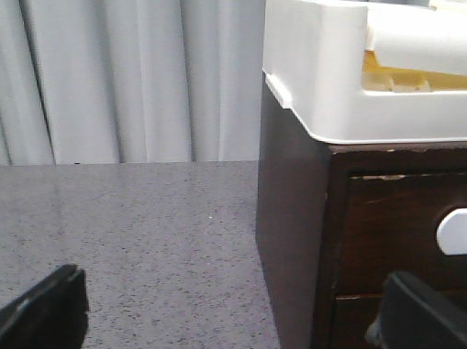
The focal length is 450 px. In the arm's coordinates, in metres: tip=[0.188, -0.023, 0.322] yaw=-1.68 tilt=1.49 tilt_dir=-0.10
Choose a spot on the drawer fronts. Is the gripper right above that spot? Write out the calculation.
Drawer fronts: at (391, 235)
Going straight down, the gripper lands: below the picture
Error right in the picture ≈ 0.091 m
Error up in the picture ≈ 0.130 m
Picture right, in the arm's axes = (cos(yaw), sin(yaw)) = (cos(-1.68), sin(-1.68)) = (-0.109, -0.994)
Picture up, in the arm's axes = (-sin(yaw), cos(yaw)) = (0.994, -0.109)
Move = error right × picture right + error up × picture up = 0.091 × (-0.109, -0.994) + 0.130 × (0.994, -0.109) = (0.119, -0.105) m
Target = tip + move = (0.188, -0.023) + (0.119, -0.105) = (0.307, -0.128) m
Distance to move = √(0.119² + (-0.105)²) = 0.159 m
Lined up (within 0.02 m)? 0.159 ≥ 0.02, so no
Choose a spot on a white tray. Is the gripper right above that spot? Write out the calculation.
White tray: at (382, 70)
Going straight down, the gripper lands: below the picture
Error right in the picture ≈ 0.079 m
Error up in the picture ≈ 0.151 m
Picture right, in the arm's axes = (cos(yaw), sin(yaw)) = (cos(-1.68), sin(-1.68)) = (-0.109, -0.994)
Picture up, in the arm's axes = (-sin(yaw), cos(yaw)) = (0.994, -0.109)
Move = error right × picture right + error up × picture up = 0.079 × (-0.109, -0.994) + 0.151 × (0.994, -0.109) = (0.141, -0.095) m
Target = tip + move = (0.188, -0.023) + (0.141, -0.095) = (0.329, -0.118) m
Distance to move = √(0.141² + (-0.095)²) = 0.170 m
Lined up (within 0.02 m)? 0.170 ≥ 0.02, so no
